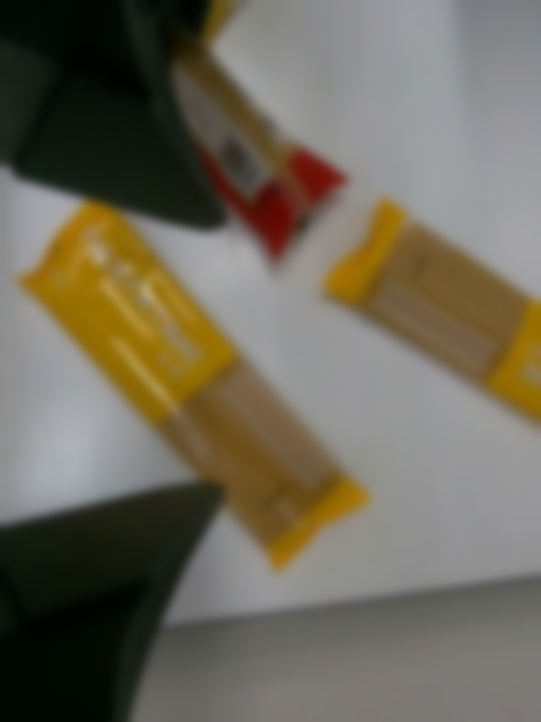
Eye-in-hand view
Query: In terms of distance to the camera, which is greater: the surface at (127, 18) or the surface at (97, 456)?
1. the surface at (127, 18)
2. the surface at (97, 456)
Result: 2
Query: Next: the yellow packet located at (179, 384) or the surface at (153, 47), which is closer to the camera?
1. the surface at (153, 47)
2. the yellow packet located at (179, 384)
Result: 1
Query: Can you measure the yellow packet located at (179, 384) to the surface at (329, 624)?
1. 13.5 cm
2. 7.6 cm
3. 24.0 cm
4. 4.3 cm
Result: 3
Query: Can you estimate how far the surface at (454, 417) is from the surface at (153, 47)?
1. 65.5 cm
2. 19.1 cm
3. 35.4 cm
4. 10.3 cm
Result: 3
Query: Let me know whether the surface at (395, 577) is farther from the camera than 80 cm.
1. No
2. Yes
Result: 1
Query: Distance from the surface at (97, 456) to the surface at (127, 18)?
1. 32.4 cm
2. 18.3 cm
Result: 1
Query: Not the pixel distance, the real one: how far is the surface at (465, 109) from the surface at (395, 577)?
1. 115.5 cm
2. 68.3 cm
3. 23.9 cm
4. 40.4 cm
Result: 4
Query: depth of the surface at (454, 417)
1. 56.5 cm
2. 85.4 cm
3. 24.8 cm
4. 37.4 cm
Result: 4
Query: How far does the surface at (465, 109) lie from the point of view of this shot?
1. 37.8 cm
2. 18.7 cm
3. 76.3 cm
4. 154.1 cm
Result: 1
